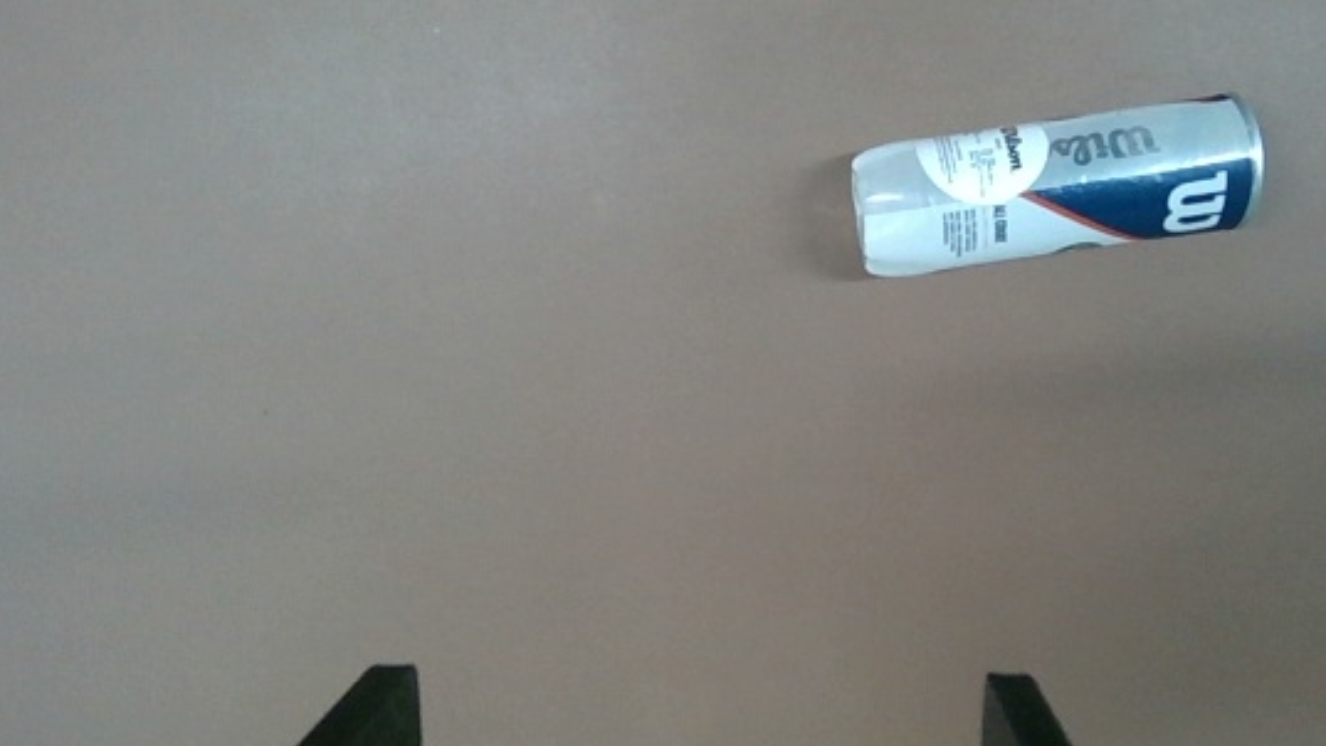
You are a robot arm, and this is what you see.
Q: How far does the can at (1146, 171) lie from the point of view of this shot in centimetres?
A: ~50.3 cm
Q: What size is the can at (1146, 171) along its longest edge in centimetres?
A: ~21.4 cm
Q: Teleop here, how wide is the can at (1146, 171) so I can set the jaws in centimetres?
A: ~7.1 cm
